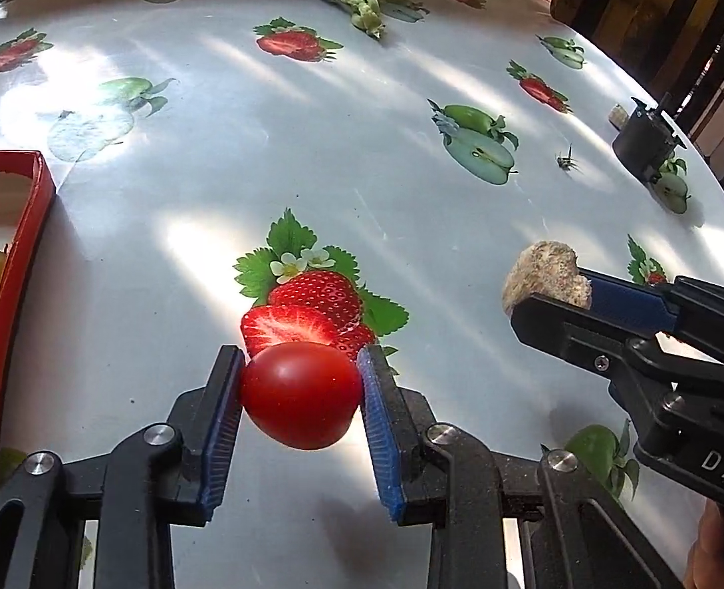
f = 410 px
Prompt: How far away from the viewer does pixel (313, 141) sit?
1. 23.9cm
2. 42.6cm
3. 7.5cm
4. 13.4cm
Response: 1

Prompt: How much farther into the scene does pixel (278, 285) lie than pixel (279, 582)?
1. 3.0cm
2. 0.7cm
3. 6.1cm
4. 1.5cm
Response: 3

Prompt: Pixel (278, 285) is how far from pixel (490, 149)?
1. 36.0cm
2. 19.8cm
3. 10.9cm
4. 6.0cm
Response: 2

